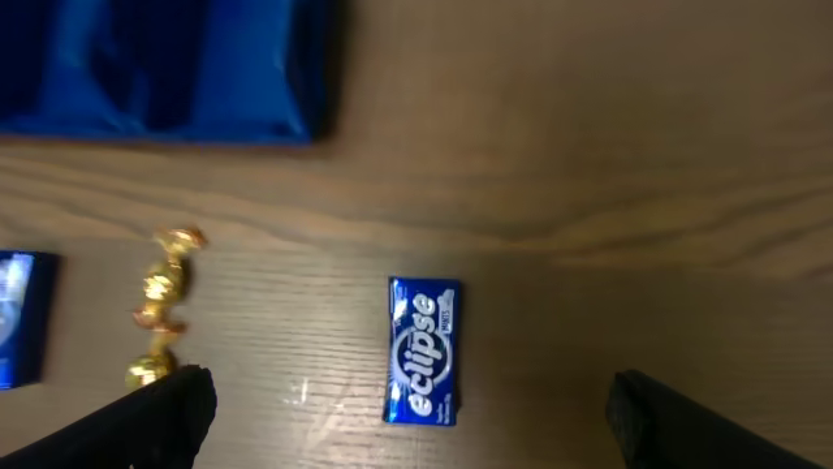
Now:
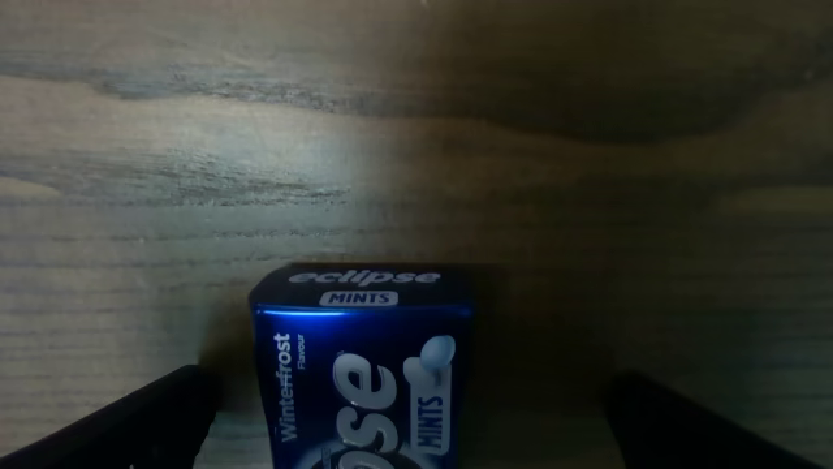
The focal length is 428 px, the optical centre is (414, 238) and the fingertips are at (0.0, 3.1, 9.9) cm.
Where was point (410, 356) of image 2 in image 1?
[439, 295]
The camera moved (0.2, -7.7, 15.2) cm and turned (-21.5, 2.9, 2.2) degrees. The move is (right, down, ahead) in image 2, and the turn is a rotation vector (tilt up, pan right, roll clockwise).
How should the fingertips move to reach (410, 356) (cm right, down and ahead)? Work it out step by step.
In image 1: (439, 295)
Lens distortion: small
With the camera's turn undone = (439, 295) rotated by (21.5, -2.9, -2.2) degrees = (416, 131)
Shift in y = 131 − 356 = -225 px
Pixels from centre = 131 − 238 = -107 px
Depth = (focal length × move down − pixels from centre × move ahead) ÷ shift = (428 × (-7.7) − (-107) × 15.2) ÷ (-225) = (-3295.6 − (-1626.4)) ÷ (-225) = -1669.2 ÷ (-225) = 7.4 cm
Right of the camera = (x − centre x) × depth ÷ focal length = (410 − 414) × 7.4 ÷ 428 = -0.1 cm
Down from the camera = (y − centre y) × depth ÷ focal length = (356 − 238) × 7.4 ÷ 428 = 2.0 cm
From the fingertips = (right, down, depth) − fingertips = (-0.1, 2.0, 7.4) − (0.0, 3.1, 9.9) = (-0.1, -1.1, -2.5) cm
Between the fingers? no
